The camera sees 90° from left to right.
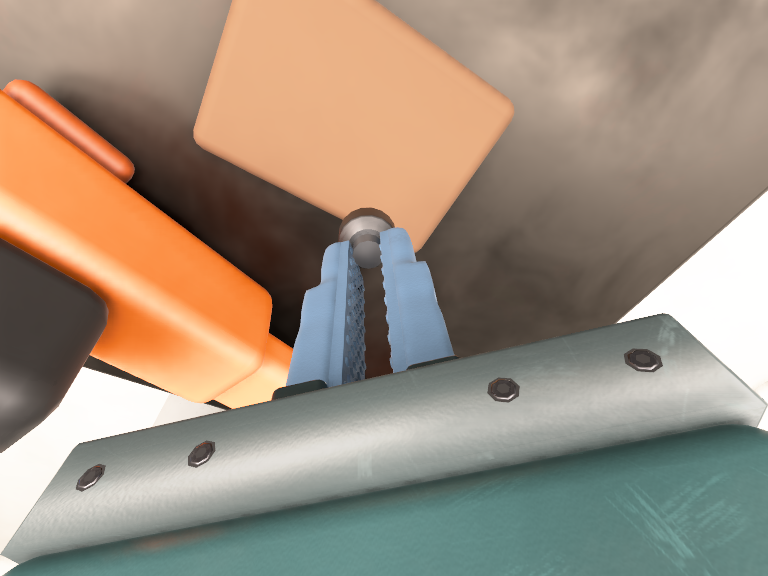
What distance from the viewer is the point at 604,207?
24.5 centimetres

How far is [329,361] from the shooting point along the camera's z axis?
0.305 feet

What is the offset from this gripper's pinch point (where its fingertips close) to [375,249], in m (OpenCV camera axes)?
(0.002, -0.002, -0.009)

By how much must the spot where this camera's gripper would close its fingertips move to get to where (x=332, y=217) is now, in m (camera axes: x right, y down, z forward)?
(-0.027, -0.032, 0.088)

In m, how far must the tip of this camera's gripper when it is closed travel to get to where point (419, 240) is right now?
0.082

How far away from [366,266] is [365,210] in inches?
0.89

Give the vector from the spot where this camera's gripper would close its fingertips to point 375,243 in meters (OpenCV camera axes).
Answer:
(0.002, -0.004, -0.010)

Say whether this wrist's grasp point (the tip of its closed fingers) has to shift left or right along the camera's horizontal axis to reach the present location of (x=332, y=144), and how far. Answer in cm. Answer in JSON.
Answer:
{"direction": "left", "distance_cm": 2.1}

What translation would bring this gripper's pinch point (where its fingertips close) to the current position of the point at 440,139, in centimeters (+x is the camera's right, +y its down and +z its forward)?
(3.4, -6.4, 4.4)

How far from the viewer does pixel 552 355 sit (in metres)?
0.061

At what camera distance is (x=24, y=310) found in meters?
0.131

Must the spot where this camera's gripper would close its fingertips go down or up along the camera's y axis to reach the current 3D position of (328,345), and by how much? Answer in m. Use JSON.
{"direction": "down", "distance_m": 0.027}

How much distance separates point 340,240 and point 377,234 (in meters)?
0.015

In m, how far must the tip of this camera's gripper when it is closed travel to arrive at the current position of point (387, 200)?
0.071

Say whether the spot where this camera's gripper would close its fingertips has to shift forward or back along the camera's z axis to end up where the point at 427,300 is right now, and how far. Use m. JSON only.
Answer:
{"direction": "back", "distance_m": 0.049}

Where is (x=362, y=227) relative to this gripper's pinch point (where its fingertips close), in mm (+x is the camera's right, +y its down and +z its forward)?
(-3, -11, -7)

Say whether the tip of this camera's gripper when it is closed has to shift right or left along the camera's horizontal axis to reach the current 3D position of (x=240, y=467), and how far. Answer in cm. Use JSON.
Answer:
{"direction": "left", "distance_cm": 1.7}

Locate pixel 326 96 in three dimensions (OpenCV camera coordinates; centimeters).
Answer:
(-2.8, -9.2, 18.2)

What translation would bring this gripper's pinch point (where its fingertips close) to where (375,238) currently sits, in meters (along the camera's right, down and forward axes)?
(0.002, -0.006, -0.008)

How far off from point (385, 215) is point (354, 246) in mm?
20
